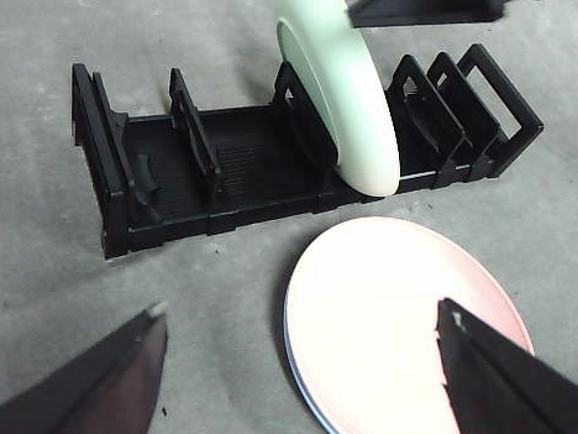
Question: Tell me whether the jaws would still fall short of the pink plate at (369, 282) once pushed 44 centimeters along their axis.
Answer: no

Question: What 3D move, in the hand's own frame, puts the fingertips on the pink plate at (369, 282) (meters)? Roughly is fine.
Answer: right 0.05 meters, down 0.17 meters and forward 0.30 meters

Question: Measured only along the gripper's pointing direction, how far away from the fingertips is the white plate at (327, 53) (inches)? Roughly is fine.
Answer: roughly 10 inches

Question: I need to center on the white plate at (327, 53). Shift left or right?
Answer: right

